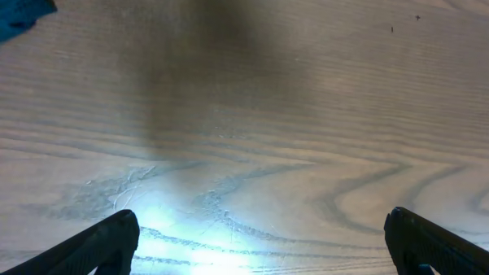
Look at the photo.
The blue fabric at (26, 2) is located 22 cm from the end effector's fingertips.
